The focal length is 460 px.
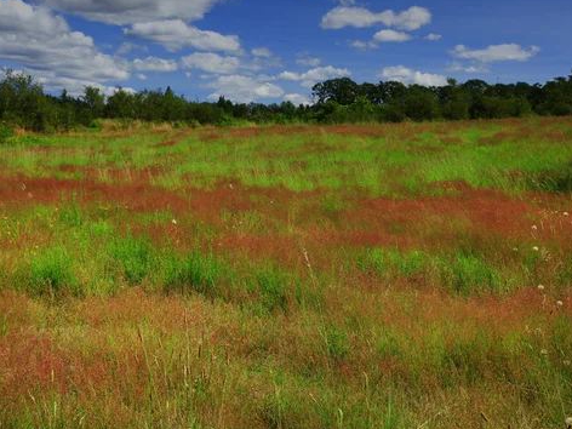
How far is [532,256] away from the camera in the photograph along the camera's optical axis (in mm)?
5278

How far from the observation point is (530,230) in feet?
19.4

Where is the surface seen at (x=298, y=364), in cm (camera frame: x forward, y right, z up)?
(331, 9, -108)

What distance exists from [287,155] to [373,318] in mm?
13660

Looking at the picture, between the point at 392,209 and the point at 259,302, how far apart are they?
4027 millimetres

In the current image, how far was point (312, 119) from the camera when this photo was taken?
41.7 metres

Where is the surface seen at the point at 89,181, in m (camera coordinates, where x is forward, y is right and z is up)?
(10.87, -4.79, 0.81)

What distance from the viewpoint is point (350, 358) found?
329cm

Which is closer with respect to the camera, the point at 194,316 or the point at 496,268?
the point at 194,316

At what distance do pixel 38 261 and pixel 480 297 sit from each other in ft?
15.4

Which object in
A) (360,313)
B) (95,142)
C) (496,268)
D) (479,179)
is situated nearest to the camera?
(360,313)

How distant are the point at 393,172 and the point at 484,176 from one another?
2221mm

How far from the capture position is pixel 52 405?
242 centimetres

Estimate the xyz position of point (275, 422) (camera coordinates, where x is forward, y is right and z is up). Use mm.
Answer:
(2568, -59, -1163)

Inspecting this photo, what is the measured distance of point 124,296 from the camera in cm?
429

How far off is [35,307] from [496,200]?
23.4 feet

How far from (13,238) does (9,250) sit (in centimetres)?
63

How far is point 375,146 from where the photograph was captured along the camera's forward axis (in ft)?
60.9

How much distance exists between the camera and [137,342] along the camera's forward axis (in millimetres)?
3151

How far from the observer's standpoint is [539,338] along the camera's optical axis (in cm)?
326

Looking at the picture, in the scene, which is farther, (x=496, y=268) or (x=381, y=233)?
(x=381, y=233)

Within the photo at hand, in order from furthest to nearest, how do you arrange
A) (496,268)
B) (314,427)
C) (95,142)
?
(95,142), (496,268), (314,427)

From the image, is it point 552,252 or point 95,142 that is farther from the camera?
point 95,142
